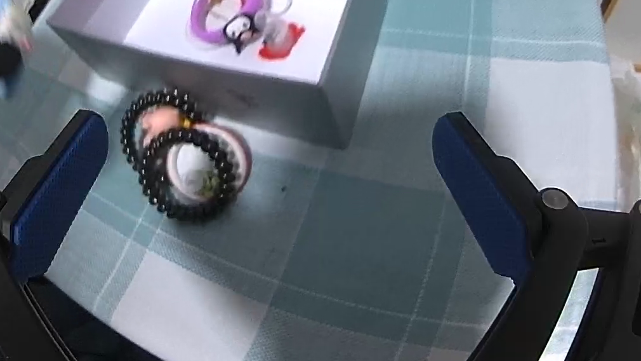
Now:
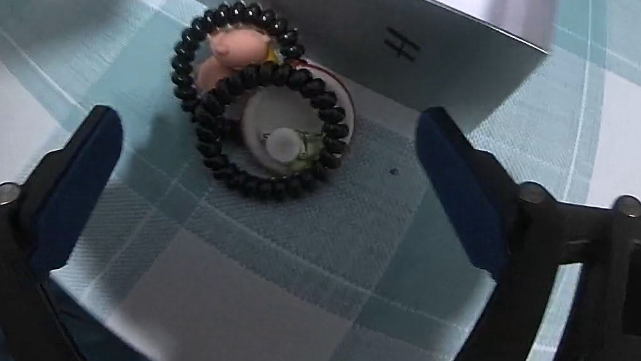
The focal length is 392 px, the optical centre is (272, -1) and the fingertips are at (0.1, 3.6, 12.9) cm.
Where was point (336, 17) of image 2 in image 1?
[210, 89]
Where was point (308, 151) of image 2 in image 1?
[212, 184]
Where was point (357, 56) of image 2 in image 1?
[235, 110]
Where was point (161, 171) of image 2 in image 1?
[130, 215]
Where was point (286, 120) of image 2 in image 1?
[194, 165]
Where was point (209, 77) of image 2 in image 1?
[143, 146]
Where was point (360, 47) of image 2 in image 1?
[231, 104]
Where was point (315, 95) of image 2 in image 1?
[205, 145]
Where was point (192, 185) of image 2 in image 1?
[151, 220]
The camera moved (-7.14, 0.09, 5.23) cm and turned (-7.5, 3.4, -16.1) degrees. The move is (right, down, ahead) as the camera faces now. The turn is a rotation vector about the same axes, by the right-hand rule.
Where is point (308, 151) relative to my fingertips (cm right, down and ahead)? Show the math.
Same point in image 1: (212, 184)
Lens distortion: too large to triangulate
Estimated depth ≈ 12.4 cm
Right of the camera ≈ 1.2 cm
Down from the camera ≈ 5.1 cm
From the fingertips = (right, down, depth) - fingertips = (1.2, 5.1, 12.4) - (0.1, 3.6, 12.9) = (1.1, 1.5, -0.5) cm
Between the fingers? maybe
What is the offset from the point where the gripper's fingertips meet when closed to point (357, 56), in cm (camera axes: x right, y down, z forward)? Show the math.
Same point in image 1: (235, 110)
Lens distortion: small
With the camera's turn undone = (235, 110) rotated by (7.5, -3.4, 16.1) degrees = (191, 40)
Parallax in x = 191 - 357 = -166 px
Pixels from centre = 191 - 272 = -81 px
Depth = (focal length × move right - pixels from centre × move ahead) / parallax = (392 × (-7.14) - (-81) × 5.23) / (-166) = (-2798.88 - (-423.63)) / (-166) = -2375.25 / (-166) = 14.3 cm
Right of the camera = (x - centre x) × depth / focal length = (357 - 272) × 14.3 / 392 = 3.1 cm
Down from the camera = (y - centre y) × depth / focal length = (56 - (-1)) × 14.3 / 392 = 2.1 cm
From the fingertips = (right, down, depth) - fingertips = (3.1, 2.1, 14.3) - (0.1, 3.6, 12.9) = (3.0, -1.5, 1.4) cm
Between the fingers? no
